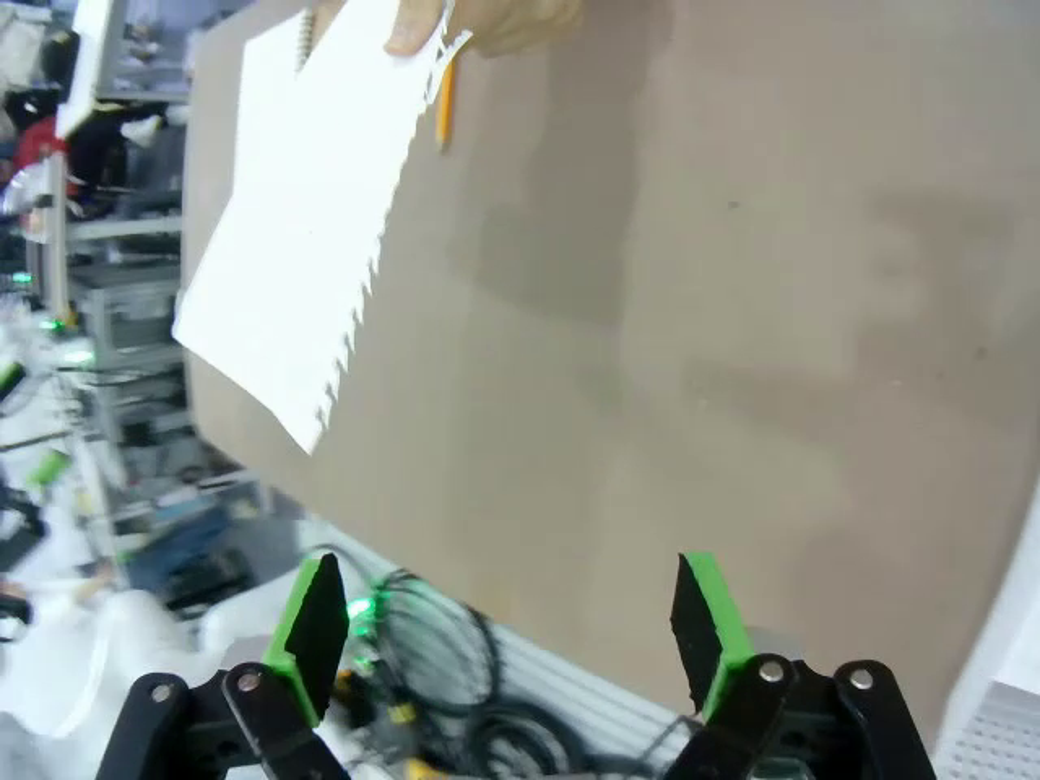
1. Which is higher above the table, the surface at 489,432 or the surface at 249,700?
It's the surface at 249,700.
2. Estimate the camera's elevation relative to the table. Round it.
It's 0.32m up.
